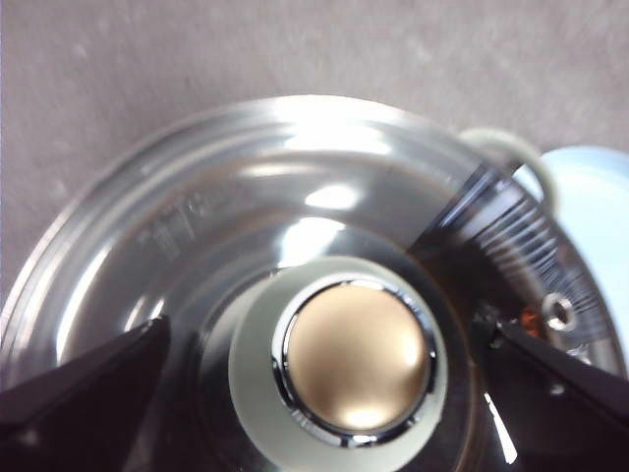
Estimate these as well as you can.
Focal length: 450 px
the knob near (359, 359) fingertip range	0.026 m
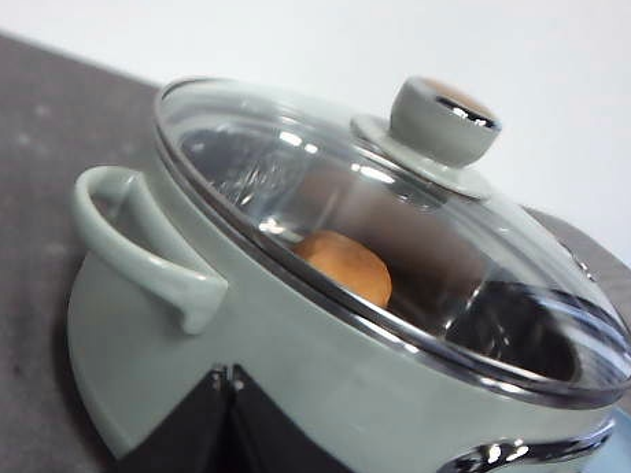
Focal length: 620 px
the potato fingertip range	0.188 m
